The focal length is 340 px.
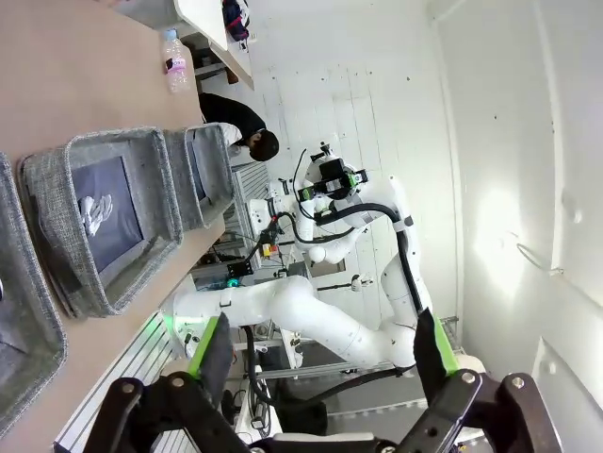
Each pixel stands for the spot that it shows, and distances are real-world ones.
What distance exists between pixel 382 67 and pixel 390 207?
10.037ft

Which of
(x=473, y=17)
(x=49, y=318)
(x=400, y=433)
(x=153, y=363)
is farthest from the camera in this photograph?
(x=400, y=433)

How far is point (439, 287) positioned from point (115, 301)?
4069 mm

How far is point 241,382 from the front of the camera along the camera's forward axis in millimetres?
1167

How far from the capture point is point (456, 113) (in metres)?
3.180

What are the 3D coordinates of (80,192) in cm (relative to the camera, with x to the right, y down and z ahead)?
(-32.6, -5.8, 41.9)

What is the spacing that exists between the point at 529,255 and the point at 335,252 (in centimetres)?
153.5

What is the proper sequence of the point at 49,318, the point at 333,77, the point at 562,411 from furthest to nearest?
the point at 333,77
the point at 562,411
the point at 49,318

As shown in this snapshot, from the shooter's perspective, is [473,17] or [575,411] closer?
[575,411]

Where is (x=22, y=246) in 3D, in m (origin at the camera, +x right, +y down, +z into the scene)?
(-0.266, 0.014, 0.241)

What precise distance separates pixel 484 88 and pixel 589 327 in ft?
6.753

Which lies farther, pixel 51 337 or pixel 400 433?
pixel 400 433

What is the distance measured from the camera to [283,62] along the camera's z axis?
3314mm

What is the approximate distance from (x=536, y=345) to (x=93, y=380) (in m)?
2.884

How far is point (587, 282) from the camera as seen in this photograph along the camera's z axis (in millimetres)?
1539

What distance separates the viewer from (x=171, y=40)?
0.716 meters

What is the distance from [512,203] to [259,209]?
1.984m

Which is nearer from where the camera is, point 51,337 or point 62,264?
point 51,337

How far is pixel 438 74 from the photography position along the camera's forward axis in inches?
128.78

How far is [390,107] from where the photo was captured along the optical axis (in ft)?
11.192

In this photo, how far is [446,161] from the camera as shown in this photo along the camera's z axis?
11.519 ft

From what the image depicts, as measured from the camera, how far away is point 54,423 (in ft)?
0.919

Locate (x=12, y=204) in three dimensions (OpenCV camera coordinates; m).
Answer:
(-0.269, -0.025, 0.230)
